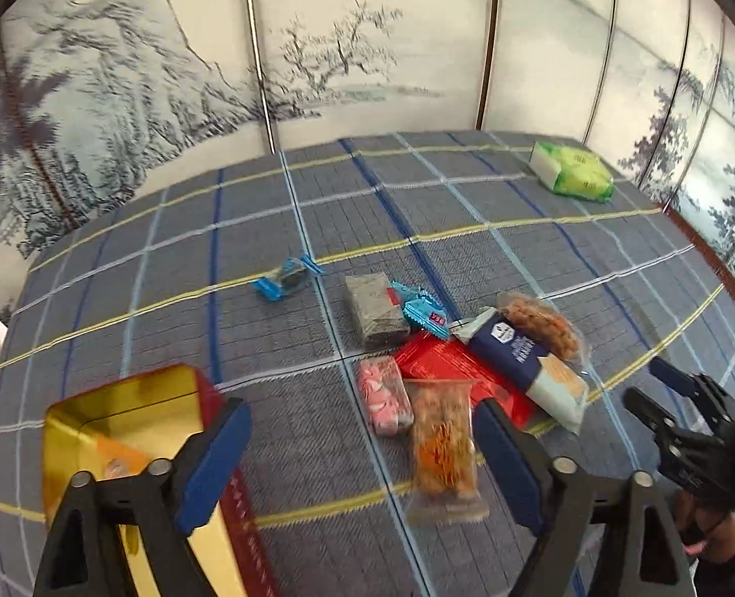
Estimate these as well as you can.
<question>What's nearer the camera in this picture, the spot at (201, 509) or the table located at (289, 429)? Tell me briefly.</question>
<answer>the spot at (201, 509)</answer>
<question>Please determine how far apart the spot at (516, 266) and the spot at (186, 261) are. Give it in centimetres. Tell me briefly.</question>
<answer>Roughly 36.5 cm.</answer>
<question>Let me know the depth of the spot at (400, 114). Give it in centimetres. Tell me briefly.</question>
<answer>Estimated at 60.3 cm.</answer>
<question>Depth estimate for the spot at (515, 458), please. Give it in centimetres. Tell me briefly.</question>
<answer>Maybe 7.1 cm.</answer>
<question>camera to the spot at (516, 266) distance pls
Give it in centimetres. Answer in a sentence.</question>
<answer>Its depth is about 30.7 cm.</answer>
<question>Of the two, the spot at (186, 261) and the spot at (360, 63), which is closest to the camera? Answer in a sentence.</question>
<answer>It looks like the spot at (186, 261) is nearer.</answer>
